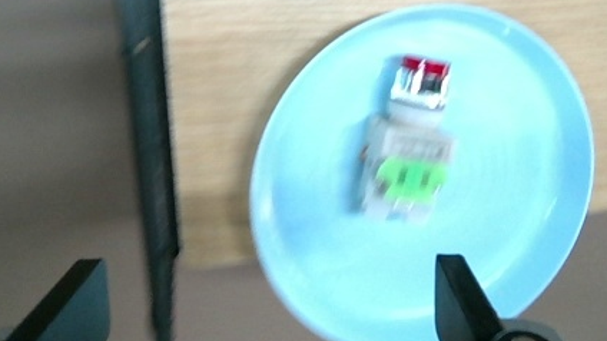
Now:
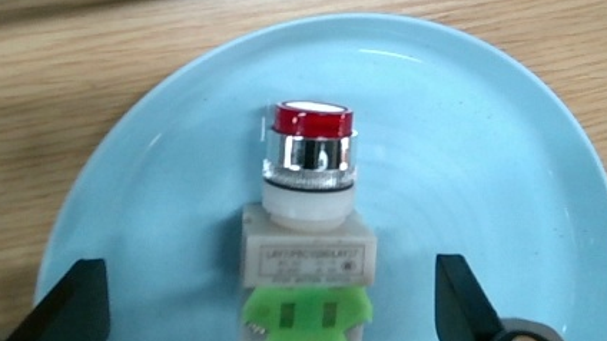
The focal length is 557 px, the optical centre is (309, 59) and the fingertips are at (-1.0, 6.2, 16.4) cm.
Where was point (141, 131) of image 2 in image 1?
[323, 62]
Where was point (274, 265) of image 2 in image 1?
[400, 146]
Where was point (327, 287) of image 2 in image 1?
[426, 163]
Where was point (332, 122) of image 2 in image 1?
[439, 69]
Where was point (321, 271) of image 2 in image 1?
[425, 153]
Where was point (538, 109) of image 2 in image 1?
[555, 80]
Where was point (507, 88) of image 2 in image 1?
[537, 63]
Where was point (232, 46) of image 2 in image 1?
[383, 17]
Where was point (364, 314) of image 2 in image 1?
[445, 182]
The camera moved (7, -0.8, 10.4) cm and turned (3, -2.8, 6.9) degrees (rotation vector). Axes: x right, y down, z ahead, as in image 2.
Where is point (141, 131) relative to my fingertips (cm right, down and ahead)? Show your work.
Match in image 1: (323, 62)
Lens distortion: small
Corrected for the turn = (323, 62) rotated by (-3, 2.8, -6.9) degrees = (352, 88)
Disparity in x = 352 - 141 = 211 px
Pixels from centre = 352 - 309 = 43 px
Depth = (focal length * move right - pixels from centre * move ahead) / disparity = (557 * 7 - 43 * 10.4) / 211 = (3899 - 447.2) / 211 = 3451.8 / 211 = 16.4 cm
Right of the camera = (x - centre x) * depth / focal length = (141 - 309) * 16.4 / 557 = -4.9 cm
Down from the camera = (y - centre y) * depth / focal length = (131 - 59) * 16.4 / 557 = 2.1 cm
Offset = (right, down, depth) - fingertips = (-4.9, 2.1, 16.4) - (-1.0, 6.2, 16.4) = (-3.9, -4.1, 0.0) cm
Between the fingers? no
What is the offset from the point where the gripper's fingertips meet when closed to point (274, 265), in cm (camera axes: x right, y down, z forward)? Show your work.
Match in image 1: (400, 146)
Lens distortion: small
Corrected for the turn = (400, 146) rotated by (-3, 2.8, -6.9) degrees = (441, 164)
Disparity in x = 441 - 274 = 167 px
Pixels from centre = 441 - 309 = 132 px
Depth = (focal length * move right - pixels from centre * move ahead) / disparity = (557 * 7 - 132 * 10.4) / 167 = (3899 - 1372.8) / 167 = 2526.2 / 167 = 15.1 cm
Right of the camera = (x - centre x) * depth / focal length = (274 - 309) * 15.1 / 557 = -0.9 cm
Down from the camera = (y - centre y) * depth / focal length = (265 - 59) * 15.1 / 557 = 5.6 cm
Offset = (right, down, depth) - fingertips = (-0.9, 5.6, 15.1) - (-1.0, 6.2, 16.4) = (0.1, -0.6, -1.3) cm
Between the fingers? yes
